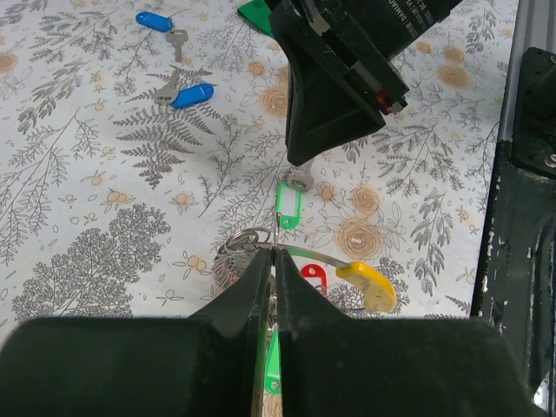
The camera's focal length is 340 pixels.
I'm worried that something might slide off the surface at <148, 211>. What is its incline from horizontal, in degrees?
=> 0 degrees
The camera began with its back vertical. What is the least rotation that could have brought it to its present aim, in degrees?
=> 63 degrees
